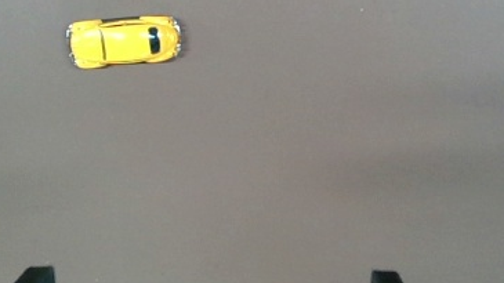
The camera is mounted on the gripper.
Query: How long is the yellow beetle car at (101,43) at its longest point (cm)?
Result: 10.8 cm
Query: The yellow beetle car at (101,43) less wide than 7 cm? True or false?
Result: true
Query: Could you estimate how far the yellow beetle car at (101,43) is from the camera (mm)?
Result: 514 mm
